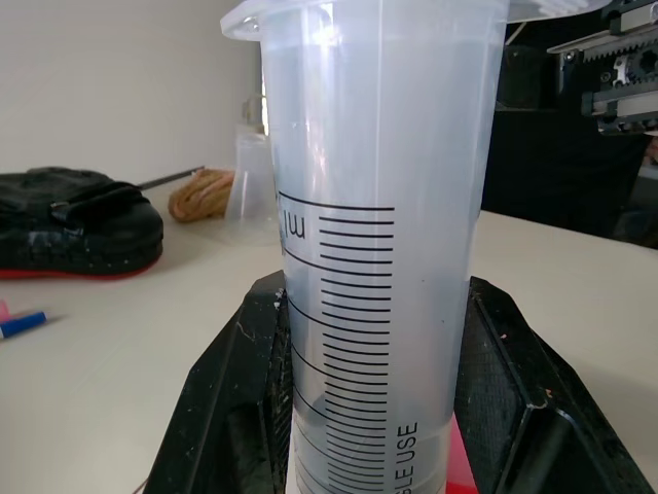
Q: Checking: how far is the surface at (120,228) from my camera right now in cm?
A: 42cm
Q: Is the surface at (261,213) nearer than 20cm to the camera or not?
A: no
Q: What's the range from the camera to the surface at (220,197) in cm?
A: 56cm
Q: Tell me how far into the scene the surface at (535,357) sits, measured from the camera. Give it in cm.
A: 6cm
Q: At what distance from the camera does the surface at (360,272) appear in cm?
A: 7cm
